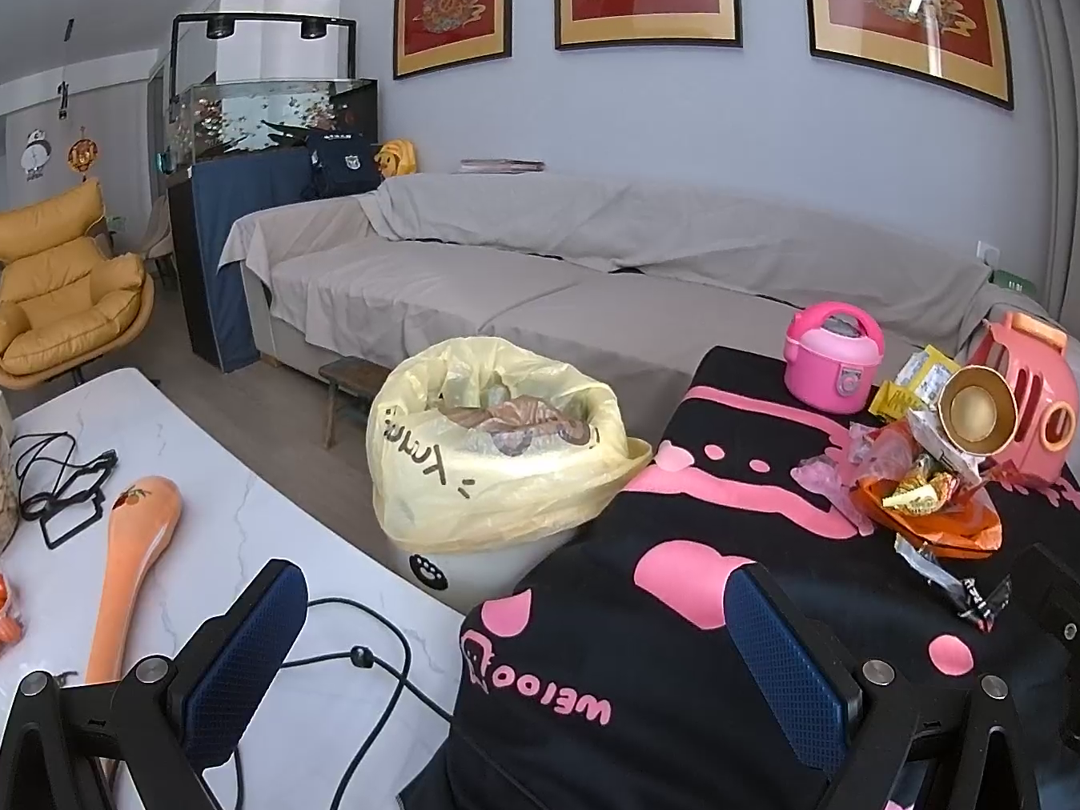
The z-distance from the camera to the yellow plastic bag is 38.1 centimetres.
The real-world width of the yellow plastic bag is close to 22.7 centimetres.
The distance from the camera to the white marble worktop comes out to 49.6 centimetres.
